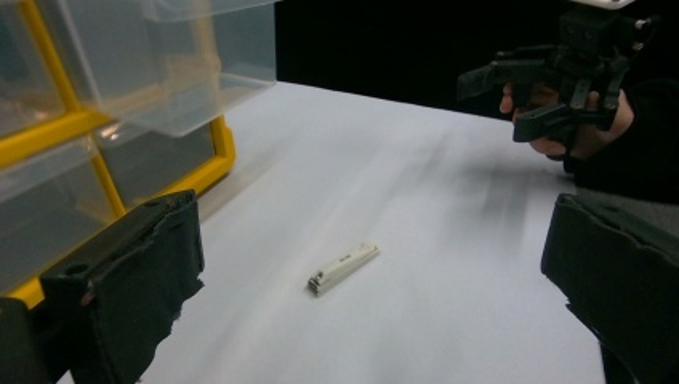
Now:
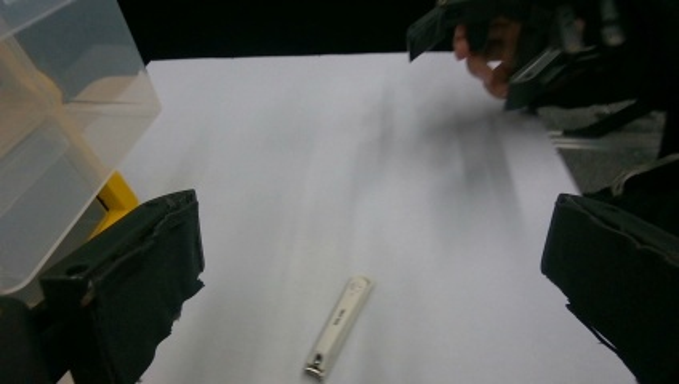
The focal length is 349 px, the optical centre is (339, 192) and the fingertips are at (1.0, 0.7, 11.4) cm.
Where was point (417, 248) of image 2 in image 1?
[423, 241]
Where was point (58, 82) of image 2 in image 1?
[223, 61]
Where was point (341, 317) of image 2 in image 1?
[346, 259]
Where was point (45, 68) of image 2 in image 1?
[221, 51]
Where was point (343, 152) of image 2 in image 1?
[392, 167]
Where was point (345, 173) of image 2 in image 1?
[387, 180]
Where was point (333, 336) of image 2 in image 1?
[336, 266]
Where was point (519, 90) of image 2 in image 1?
[524, 125]
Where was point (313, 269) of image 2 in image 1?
[338, 230]
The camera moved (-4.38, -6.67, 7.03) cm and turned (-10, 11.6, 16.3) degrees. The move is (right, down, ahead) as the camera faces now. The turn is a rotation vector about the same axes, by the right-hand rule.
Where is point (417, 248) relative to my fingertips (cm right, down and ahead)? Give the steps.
In image 1: (423, 241)
Lens distortion: small
With the camera's turn undone = (423, 241) rotated by (10, -11.6, -16.3) degrees = (353, 165)
Shift in y = 165 − 248 = -83 px
Pixels from centre = 165 − 192 = -27 px
Depth = (focal length × move down − pixels from centre × move ahead) ÷ shift = (349 × (-6.67) − (-27) × 7.03) ÷ (-83) = (-2327.83 − (-189.81)) ÷ (-83) = -2138.02 ÷ (-83) = 25.8 cm
Right of the camera = (x − centre x) × depth ÷ focal length = (417 − 339) × 25.8 ÷ 349 = 5.8 cm
Down from the camera = (y − centre y) × depth ÷ focal length = (248 − 192) × 25.8 ÷ 349 = 4.1 cm
Offset = (right, down, depth) − fingertips = (5.8, 4.1, 25.8) − (1.0, 0.7, 11.4) = (4.8, 3.4, 14.4) cm
If I closed now, would that point be between the fingertips? no
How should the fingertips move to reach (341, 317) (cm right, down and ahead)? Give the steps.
In image 1: (346, 259)
Lens distortion: small
With the camera's turn undone = (346, 259) rotated by (10, -11.6, -16.3) degrees = (286, 204)
Shift in y = 204 − 317 = -113 px
Pixels from centre = 204 − 192 = 12 px
Depth = (focal length × move down − pixels from centre × move ahead) ÷ shift = (349 × (-6.67) − 12 × 7.03) ÷ (-113) = (-2327.83 − 84.36) ÷ (-113) = -2412.19 ÷ (-113) = 21.3 cm
Right of the camera = (x − centre x) × depth ÷ focal length = (341 − 339) × 21.3 ÷ 349 = 0.1 cm
Down from the camera = (y − centre y) × depth ÷ focal length = (317 − 192) × 21.3 ÷ 349 = 7.6 cm
Offset = (right, down, depth) − fingertips = (0.1, 7.6, 21.3) − (1.0, 0.7, 11.4) = (-0.9, 6.9, 9.9) cm
If I closed now, would that point be between the fingertips? no
